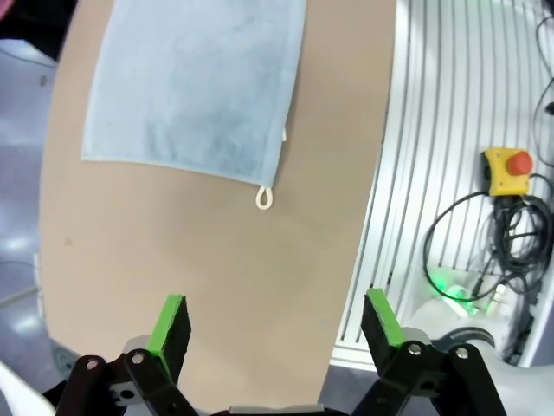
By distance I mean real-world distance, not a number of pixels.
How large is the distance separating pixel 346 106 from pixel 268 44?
138 mm

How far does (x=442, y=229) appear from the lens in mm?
506

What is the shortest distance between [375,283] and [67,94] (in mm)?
674

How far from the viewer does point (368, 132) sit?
0.38 metres

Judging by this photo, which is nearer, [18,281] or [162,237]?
[162,237]

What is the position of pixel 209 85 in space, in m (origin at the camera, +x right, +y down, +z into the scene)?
(-0.094, -0.182, 0.413)

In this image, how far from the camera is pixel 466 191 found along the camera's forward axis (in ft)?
1.61

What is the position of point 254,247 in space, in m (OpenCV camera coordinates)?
(-0.029, 0.046, 0.431)

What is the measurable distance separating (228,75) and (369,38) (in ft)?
0.66

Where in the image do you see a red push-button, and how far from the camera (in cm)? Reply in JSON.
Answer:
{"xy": [521, 162], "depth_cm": 37.5}

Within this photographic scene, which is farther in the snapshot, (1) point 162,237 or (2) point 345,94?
(1) point 162,237

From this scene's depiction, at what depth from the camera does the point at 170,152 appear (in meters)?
0.44

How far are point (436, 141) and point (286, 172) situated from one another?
288 millimetres

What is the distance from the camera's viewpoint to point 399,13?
467 millimetres

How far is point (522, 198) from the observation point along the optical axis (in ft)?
1.47

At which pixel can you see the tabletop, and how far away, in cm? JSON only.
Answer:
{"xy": [265, 199], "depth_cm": 42.0}

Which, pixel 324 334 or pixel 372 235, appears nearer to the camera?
pixel 324 334

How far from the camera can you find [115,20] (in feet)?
1.41

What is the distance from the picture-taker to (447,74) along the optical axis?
1.538 feet
